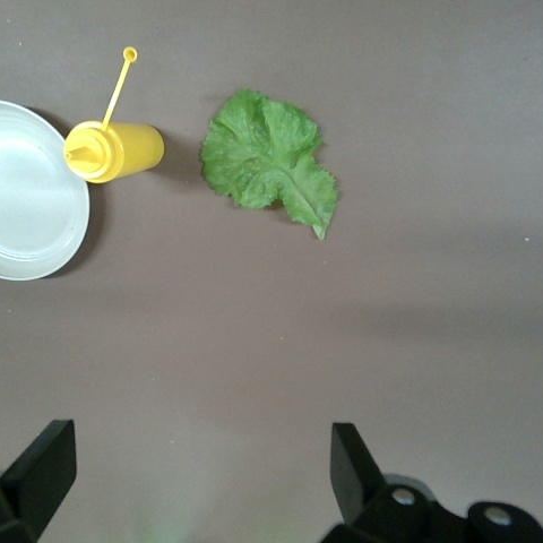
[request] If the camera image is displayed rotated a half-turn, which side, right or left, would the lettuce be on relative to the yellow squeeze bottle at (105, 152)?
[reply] left
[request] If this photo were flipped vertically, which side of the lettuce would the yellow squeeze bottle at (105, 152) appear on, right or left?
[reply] left
